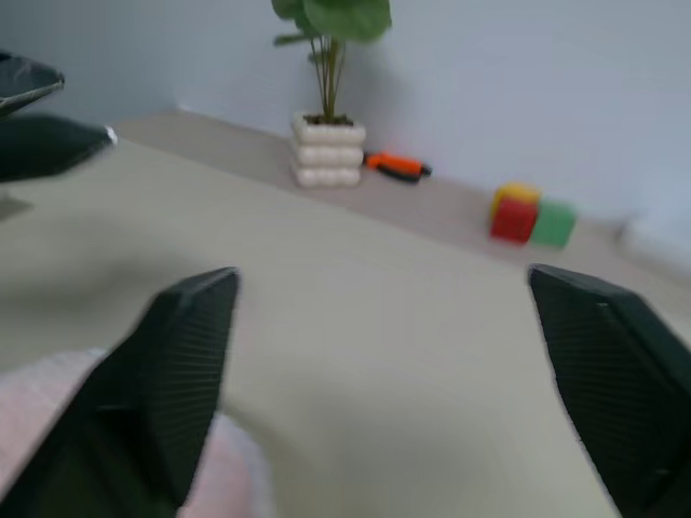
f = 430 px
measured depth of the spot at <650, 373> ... 6.1 cm.
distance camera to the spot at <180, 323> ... 6.9 cm.
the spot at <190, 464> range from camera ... 7.2 cm.
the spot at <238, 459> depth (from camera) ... 21.2 cm.
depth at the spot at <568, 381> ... 8.3 cm.
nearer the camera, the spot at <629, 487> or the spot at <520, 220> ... The spot at <629, 487>.
